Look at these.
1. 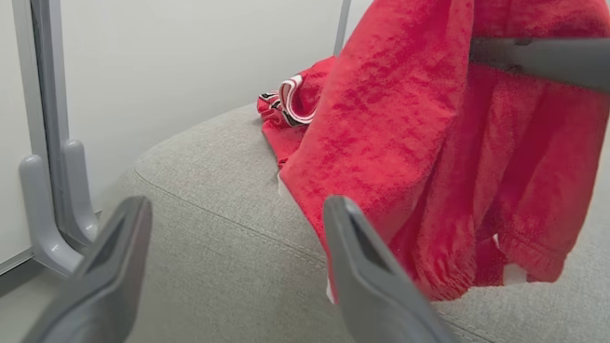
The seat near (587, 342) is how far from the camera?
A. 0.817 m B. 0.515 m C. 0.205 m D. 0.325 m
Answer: D
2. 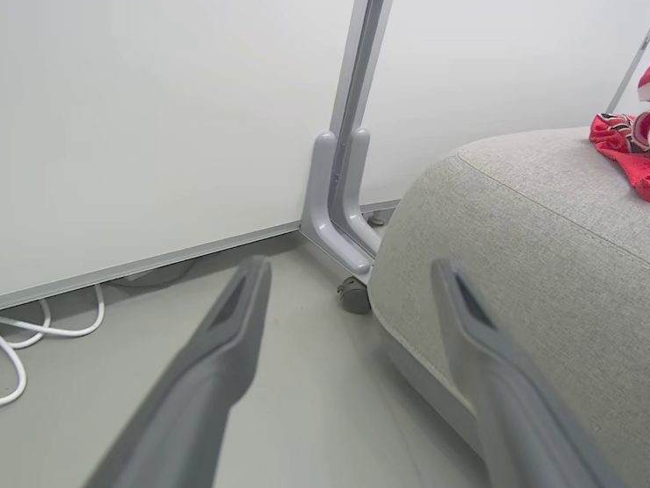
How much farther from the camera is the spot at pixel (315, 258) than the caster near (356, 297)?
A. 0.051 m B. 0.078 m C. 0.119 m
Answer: C
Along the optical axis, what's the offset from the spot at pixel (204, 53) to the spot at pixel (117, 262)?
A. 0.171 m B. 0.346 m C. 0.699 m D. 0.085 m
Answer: D
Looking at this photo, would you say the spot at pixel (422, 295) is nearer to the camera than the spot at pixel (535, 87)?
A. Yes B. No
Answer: A
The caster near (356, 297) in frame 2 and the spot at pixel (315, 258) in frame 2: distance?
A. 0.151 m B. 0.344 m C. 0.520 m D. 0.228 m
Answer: A
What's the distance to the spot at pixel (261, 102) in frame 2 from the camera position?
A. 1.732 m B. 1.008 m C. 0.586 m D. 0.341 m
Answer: C
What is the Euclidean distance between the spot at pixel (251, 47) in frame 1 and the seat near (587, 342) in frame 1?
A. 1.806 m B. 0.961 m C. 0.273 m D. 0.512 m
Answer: B
